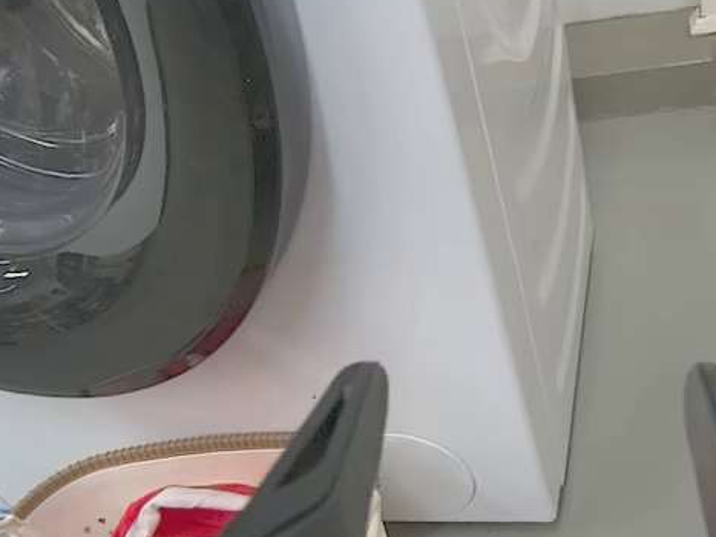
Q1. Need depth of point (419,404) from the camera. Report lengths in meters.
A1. Roughly 0.513 meters.

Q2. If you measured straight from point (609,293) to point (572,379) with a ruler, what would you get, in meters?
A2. Roughly 0.172 meters.

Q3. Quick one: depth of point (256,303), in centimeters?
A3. Roughly 49.5 centimeters.

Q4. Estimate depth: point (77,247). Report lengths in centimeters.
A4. Roughly 50.1 centimeters.

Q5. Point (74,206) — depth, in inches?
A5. Roughly 20.4 inches.

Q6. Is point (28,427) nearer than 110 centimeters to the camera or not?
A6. Yes.

